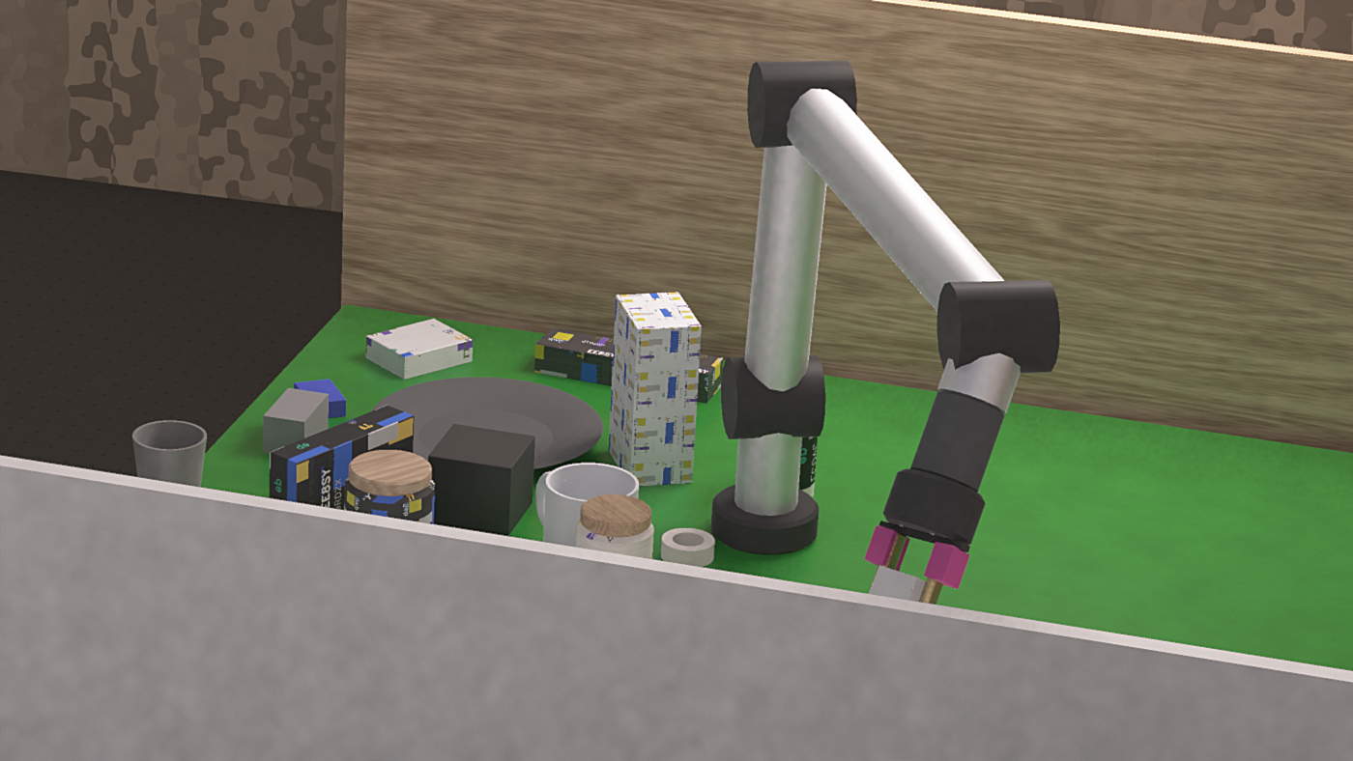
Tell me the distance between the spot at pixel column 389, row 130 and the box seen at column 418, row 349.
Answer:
Best guess: 0.27 m.
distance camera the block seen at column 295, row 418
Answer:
It's roughly 4.04 m from the lens.
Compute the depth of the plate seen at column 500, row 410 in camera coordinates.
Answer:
It's roughly 4.18 m from the lens.
